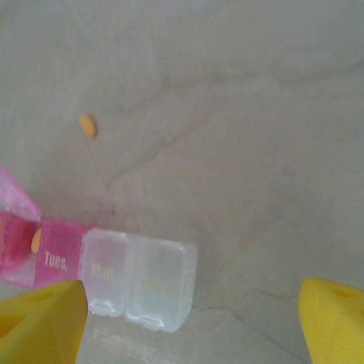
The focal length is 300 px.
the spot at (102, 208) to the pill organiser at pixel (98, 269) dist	4.1 cm
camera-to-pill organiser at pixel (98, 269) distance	15.2 cm
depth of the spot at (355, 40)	14.0 cm
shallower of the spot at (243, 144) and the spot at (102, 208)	the spot at (243, 144)
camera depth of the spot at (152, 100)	17.6 cm
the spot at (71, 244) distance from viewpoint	15.9 cm
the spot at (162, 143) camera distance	17.0 cm
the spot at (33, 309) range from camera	7.2 cm
